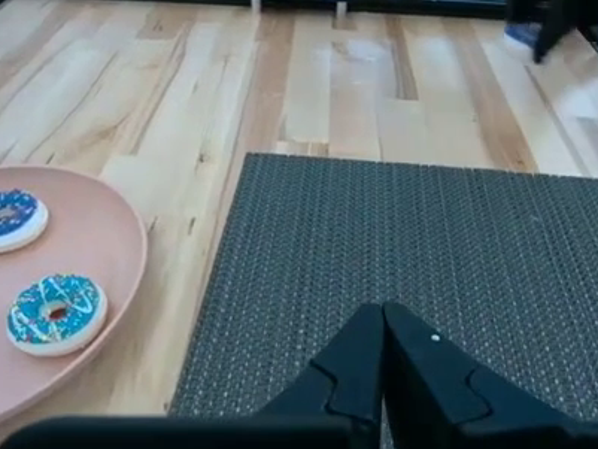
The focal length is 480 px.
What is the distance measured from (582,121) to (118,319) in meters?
0.437

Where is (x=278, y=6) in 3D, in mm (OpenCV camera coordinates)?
(-25, -274, 624)

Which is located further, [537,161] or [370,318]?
[537,161]

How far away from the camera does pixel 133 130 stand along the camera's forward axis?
427mm

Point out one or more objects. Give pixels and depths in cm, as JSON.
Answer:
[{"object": "mat", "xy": [486, 284], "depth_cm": 30.1}]

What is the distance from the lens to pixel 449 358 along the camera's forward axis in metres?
0.074

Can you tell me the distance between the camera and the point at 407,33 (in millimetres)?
579

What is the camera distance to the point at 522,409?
0.189ft

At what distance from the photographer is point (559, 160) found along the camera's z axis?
0.398 m

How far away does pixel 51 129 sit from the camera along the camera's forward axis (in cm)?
42.7

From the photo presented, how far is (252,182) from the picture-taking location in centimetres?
37.6

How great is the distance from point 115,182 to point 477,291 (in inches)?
10.74

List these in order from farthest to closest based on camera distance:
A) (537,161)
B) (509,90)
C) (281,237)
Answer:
(509,90)
(537,161)
(281,237)

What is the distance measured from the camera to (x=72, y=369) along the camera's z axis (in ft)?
0.773

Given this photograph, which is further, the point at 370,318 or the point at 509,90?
the point at 509,90

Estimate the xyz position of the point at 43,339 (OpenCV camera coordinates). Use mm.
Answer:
(-128, 58, 252)

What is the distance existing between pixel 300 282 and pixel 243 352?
0.059m

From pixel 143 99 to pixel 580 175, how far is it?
1.284 feet
